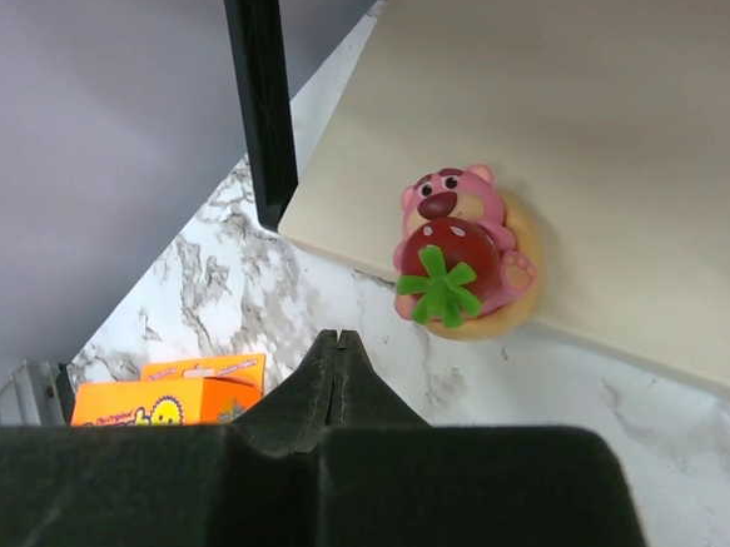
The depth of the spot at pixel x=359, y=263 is 9.0 in.
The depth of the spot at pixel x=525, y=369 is 7.9 in.
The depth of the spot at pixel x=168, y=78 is 12.0 in.
